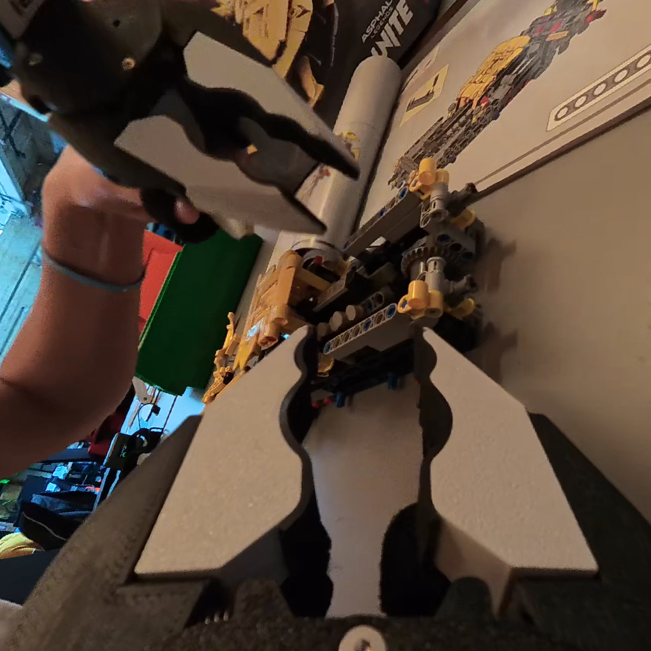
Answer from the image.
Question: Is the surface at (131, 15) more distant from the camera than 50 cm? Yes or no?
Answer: no

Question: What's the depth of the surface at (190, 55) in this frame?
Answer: The distance from the camera to the surface at (190, 55) is 22.2 cm.

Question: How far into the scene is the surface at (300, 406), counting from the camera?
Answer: In camera coordinates, the surface at (300, 406) has a depth of 10.3 cm.

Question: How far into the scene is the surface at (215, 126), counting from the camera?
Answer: The camera is separated from the surface at (215, 126) by 24.5 cm.

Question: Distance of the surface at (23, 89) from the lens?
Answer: The surface at (23, 89) sits 22.1 cm from the camera.

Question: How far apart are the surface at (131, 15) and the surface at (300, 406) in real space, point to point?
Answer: The vector from the surface at (131, 15) to the surface at (300, 406) has a length of 22.1 cm.

